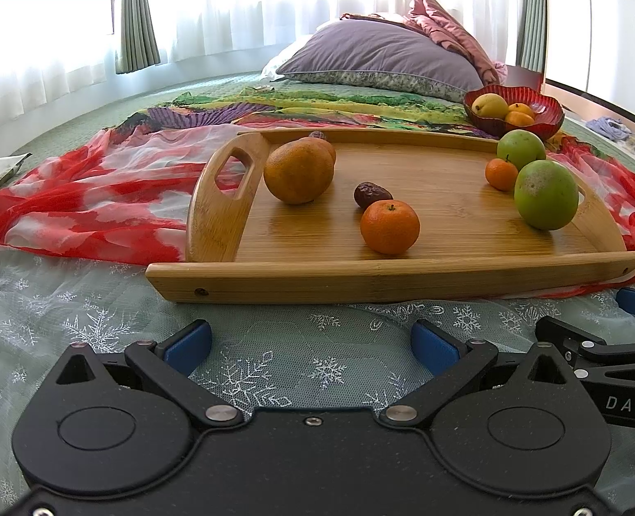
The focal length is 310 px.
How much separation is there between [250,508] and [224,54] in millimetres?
1791

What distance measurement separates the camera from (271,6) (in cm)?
117.0

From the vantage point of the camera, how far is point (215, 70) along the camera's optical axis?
4.566 ft

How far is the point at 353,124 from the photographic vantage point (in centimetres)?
43.7

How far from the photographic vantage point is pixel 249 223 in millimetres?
216

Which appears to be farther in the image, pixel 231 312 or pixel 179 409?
pixel 231 312

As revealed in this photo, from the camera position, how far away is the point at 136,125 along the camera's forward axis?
429mm

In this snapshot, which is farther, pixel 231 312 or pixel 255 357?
pixel 231 312

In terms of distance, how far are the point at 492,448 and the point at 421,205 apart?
0.213 meters

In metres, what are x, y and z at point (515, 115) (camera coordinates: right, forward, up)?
(0.367, 0.435, 0.259)

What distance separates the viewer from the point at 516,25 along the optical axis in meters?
1.084

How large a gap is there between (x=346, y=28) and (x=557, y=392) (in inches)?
44.32

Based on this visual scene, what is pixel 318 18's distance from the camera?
1.225 meters

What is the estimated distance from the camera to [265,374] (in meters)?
0.131

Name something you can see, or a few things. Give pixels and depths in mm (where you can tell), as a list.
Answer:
- purple pillow (381, 56): 773 mm
- small mandarin (390, 226): 172 mm
- dark date (370, 193): 213 mm
- bamboo tray (355, 273): 148 mm
- red glass bowl (547, 115)

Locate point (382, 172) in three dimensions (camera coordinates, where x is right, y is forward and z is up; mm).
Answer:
(62, 281, 81)

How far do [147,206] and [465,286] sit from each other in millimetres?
252

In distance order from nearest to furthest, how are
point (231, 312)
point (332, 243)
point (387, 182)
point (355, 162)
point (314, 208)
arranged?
point (231, 312) < point (332, 243) < point (314, 208) < point (387, 182) < point (355, 162)
